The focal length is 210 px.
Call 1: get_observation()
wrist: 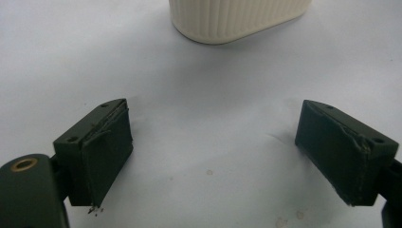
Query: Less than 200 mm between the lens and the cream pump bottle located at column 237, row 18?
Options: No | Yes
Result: Yes
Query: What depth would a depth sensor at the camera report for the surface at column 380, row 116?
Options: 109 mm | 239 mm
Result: 109 mm
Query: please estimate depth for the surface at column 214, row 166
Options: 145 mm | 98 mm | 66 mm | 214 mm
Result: 98 mm
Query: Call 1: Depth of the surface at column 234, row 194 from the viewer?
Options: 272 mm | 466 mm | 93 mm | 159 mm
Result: 93 mm
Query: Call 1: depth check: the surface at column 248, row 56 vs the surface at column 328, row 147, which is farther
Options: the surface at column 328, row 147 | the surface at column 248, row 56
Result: the surface at column 248, row 56
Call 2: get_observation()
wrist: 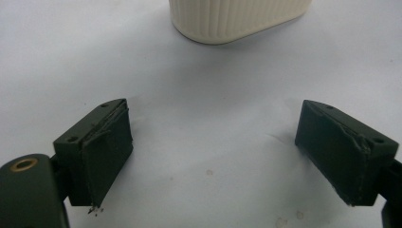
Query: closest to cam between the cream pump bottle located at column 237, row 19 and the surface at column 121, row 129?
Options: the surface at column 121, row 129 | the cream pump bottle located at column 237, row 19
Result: the surface at column 121, row 129
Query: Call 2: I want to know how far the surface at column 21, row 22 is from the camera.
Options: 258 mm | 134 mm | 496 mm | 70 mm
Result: 134 mm
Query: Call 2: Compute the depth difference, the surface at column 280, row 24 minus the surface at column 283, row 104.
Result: 24 mm
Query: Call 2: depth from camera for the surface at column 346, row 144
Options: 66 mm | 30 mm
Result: 66 mm
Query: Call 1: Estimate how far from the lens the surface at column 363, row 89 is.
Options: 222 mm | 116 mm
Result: 116 mm
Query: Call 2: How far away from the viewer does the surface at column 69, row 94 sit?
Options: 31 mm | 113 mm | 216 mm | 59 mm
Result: 113 mm
